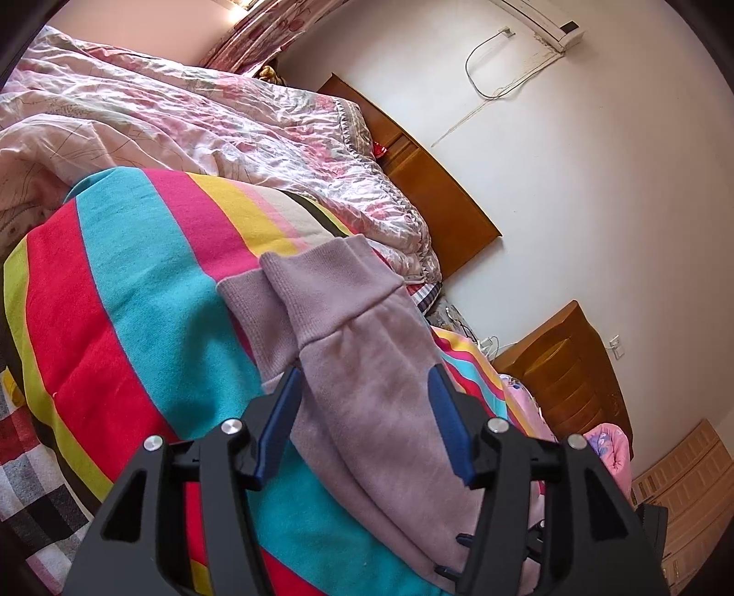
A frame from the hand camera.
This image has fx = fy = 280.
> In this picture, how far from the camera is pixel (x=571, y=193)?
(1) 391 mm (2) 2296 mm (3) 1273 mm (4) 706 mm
3
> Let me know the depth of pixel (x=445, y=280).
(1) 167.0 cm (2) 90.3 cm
1
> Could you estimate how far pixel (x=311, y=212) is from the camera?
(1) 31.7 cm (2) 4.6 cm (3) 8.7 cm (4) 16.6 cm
1
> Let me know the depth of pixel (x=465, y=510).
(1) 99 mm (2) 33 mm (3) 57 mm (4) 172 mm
4
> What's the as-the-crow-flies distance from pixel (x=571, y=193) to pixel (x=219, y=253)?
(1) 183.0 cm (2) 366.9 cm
1
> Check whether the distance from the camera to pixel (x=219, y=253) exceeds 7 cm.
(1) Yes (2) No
1
